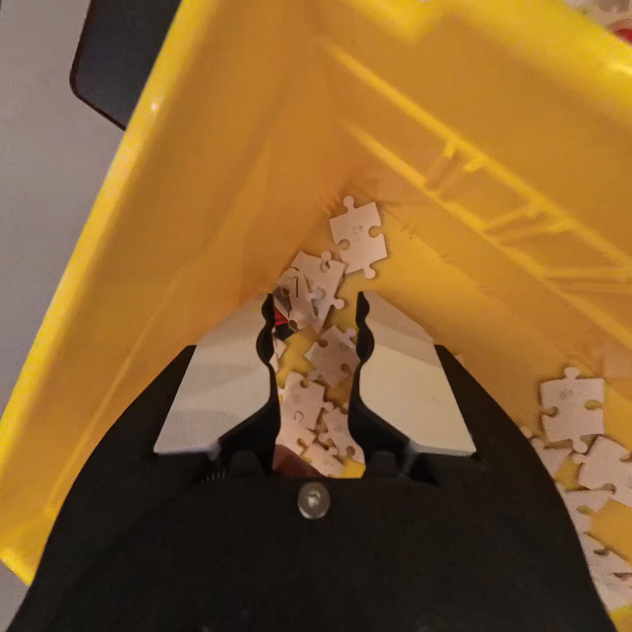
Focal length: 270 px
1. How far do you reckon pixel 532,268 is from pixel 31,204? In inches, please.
11.5 inches
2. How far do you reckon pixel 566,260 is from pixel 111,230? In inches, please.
4.3 inches
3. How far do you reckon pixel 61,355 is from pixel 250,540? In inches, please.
2.6 inches
